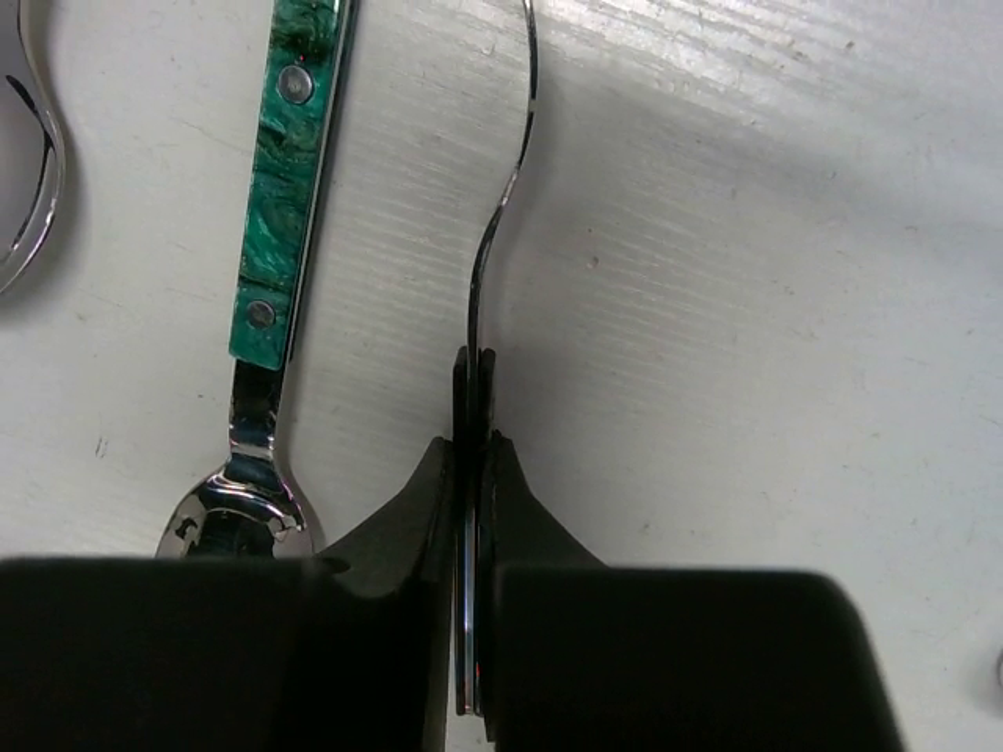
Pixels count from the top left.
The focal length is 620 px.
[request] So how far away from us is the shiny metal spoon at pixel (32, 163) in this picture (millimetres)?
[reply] 120 millimetres
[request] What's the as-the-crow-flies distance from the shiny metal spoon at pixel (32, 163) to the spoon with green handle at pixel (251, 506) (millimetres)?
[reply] 87 millimetres
